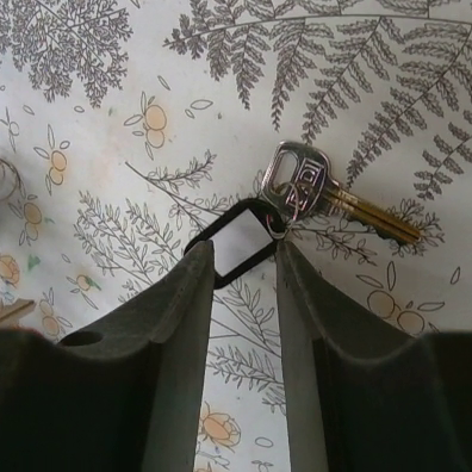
**Let me know the depth of the black tag.**
around 169 mm

